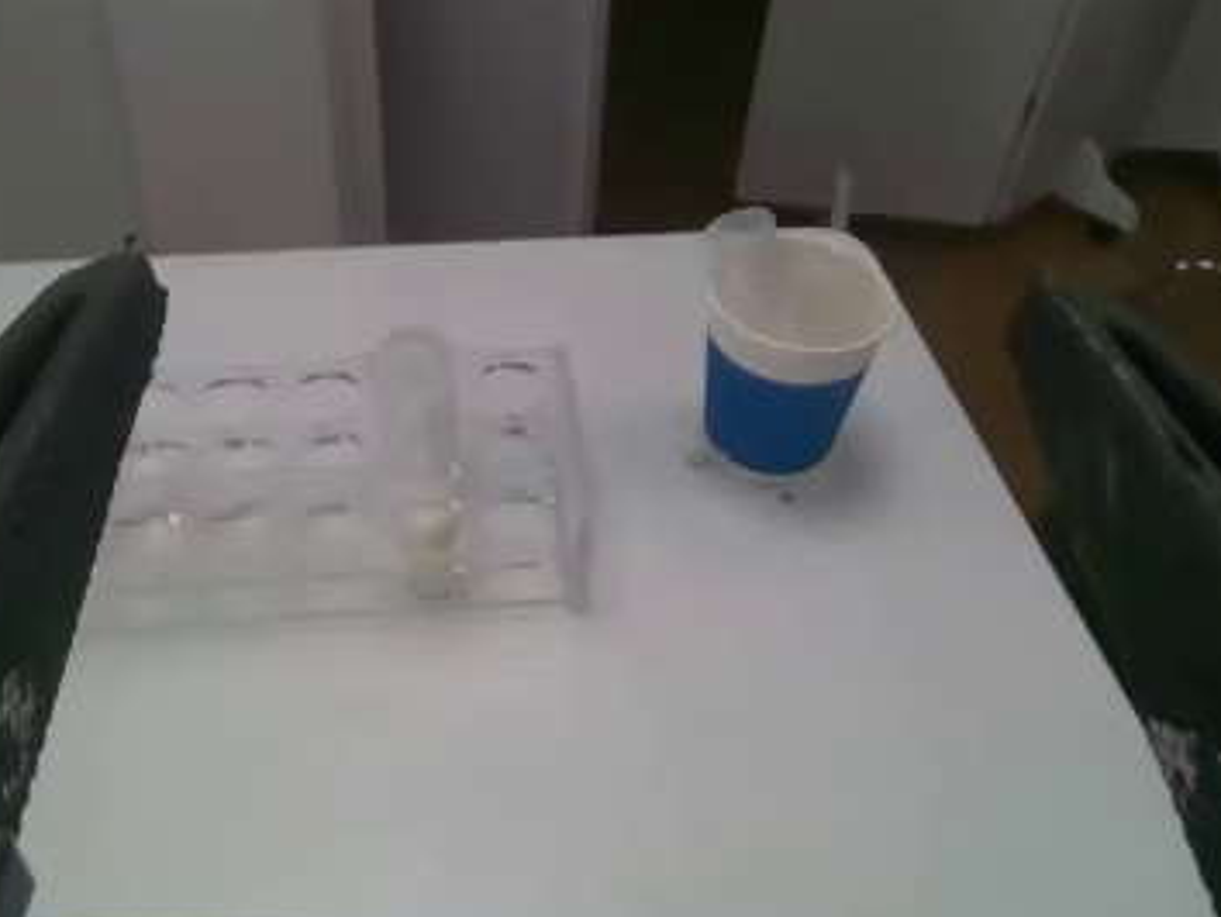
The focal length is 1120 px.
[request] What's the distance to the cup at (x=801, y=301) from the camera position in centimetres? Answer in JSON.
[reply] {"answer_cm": 47.0}
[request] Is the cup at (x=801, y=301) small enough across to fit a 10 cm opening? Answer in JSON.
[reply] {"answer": true}
